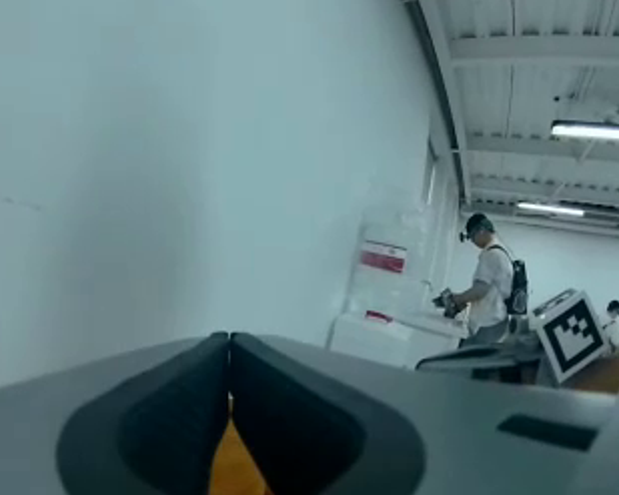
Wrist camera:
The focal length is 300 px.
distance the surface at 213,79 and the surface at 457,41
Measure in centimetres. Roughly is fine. About 235 centimetres
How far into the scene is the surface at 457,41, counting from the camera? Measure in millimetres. About 2010 millimetres
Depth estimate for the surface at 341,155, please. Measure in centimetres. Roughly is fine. About 110 centimetres
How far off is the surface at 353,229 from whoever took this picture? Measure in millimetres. About 1305 millimetres
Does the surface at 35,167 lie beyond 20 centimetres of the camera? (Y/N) Y
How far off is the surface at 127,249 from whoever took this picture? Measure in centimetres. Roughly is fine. About 47 centimetres
